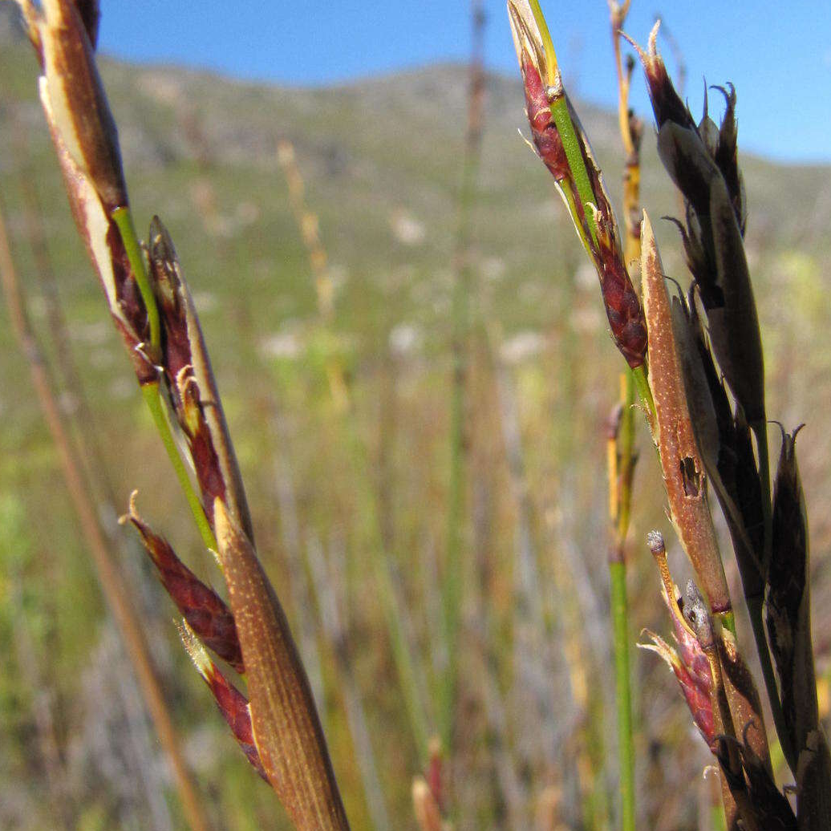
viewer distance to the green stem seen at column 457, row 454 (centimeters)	35.9
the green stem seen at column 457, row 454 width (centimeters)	0.3
